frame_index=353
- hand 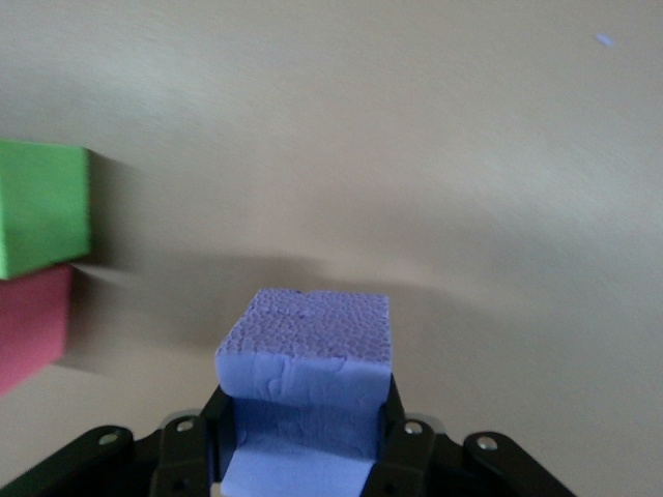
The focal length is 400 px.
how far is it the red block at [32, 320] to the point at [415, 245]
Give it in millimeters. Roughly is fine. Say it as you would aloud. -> Two hundred twenty millimetres.
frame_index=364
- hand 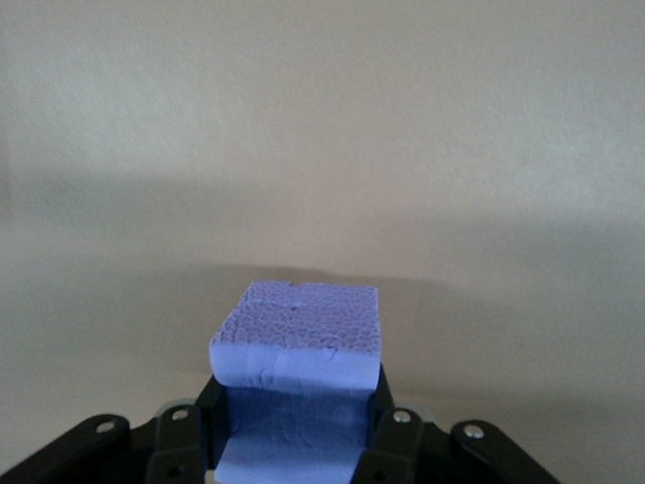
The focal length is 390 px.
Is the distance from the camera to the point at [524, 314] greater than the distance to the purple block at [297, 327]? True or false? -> True.
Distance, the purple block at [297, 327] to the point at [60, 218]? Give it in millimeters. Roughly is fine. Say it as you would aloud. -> One hundred eighty-three millimetres.
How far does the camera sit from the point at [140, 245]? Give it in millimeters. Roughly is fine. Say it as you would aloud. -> Two hundred thirty-eight millimetres.
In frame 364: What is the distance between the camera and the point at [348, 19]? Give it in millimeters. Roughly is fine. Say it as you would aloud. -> Two hundred eleven millimetres.
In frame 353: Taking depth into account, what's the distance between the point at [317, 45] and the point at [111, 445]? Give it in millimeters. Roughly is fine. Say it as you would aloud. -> Two hundred one millimetres.
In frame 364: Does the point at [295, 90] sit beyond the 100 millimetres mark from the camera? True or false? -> True.
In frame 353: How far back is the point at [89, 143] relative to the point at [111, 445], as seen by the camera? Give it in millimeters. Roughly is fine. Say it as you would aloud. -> One hundred twenty millimetres.
